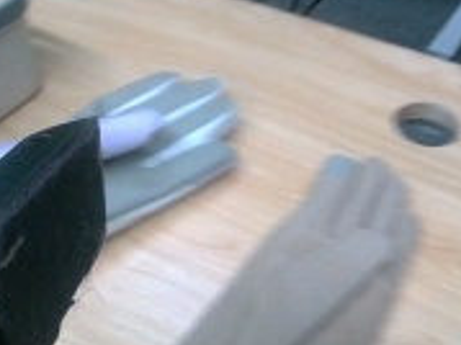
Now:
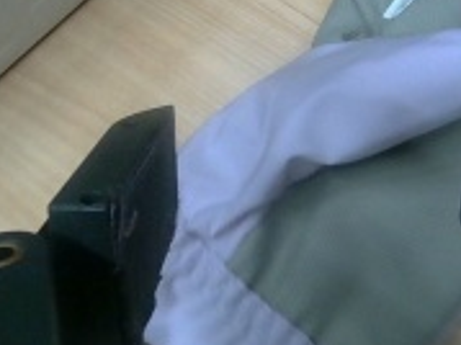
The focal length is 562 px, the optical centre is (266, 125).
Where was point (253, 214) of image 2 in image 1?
hidden
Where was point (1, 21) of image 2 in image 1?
out of view
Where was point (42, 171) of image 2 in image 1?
out of view
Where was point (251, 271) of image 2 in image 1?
out of view
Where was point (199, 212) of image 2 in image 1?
out of view
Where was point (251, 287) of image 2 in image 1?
out of view
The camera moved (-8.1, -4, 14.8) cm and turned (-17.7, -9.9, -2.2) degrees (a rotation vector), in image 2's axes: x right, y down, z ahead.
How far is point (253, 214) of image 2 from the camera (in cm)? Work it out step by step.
In image 1: hidden, so can't triangulate
Estimated depth ≈ 16.7 cm
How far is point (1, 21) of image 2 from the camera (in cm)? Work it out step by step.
In image 1: out of view, so can't triangulate
Estimated depth ≈ 22.6 cm
